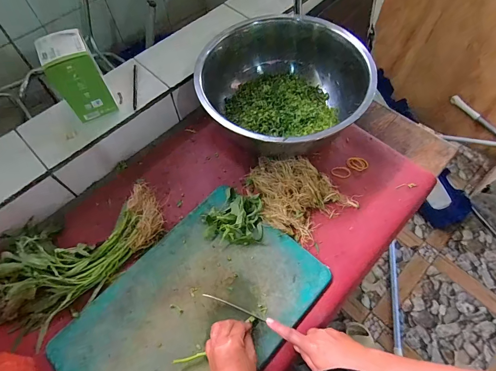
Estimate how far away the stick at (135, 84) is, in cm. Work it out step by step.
Edges: (134, 64), (134, 110)
Real size ≈ 10.4 cm
Size in the image = 110 - 64 = 46 px
Focal length ≈ 310 px
Depth = focal length · real size / size in the image = 310 · 10.4 / 46 = 70.1 cm
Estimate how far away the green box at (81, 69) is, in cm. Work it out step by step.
Edges: (50, 33), (96, 118)
Real size ≈ 19.2 cm
Size in the image = √((96 - 50)² + (118 - 33)²) = 97 px
Depth = focal length · real size / size in the image = 310 · 19.2 / 97 = 61.4 cm
